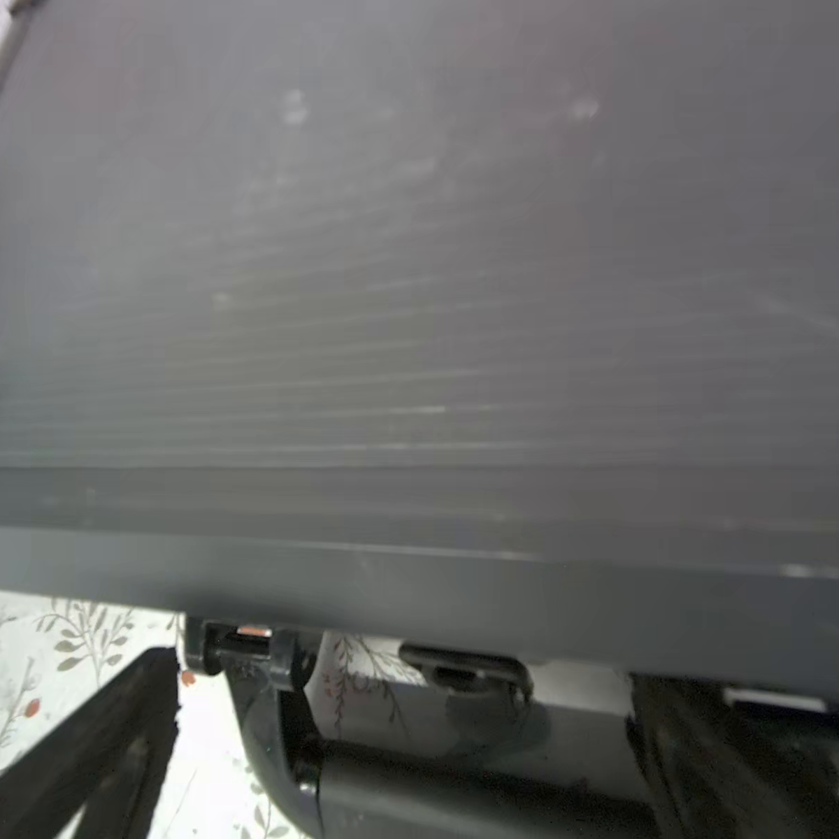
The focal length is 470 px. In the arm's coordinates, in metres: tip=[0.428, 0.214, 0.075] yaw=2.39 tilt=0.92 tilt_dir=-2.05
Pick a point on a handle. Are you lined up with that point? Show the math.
Handle: at (465, 770)
Going straight down, the gripper lands at: (408, 678)
Offset right in the image ~ 0.001 m
Offset up in the image ~ -0.023 m
Image right, in the arm's axes = (cos(yaw), sin(yaw)) = (cos(2.39), sin(2.39)) = (-0.731, 0.683)
Image up, in the arm's axes = (-sin(yaw), cos(yaw)) = (-0.683, -0.731)
Move = offset right * image right + offset up * image up = 0.001 * (-0.731, 0.683) + (-0.023) * (-0.683, -0.731) = (0.015, 0.017) m
Target = tip + move = (0.428, 0.214) + (0.015, 0.017) = (0.443, 0.231) m
Length of the move = sqrt(0.015**2 + 0.017**2) = 0.023 m
Lined up (within 0.02 m)? 0.023 >= 0.02, so no
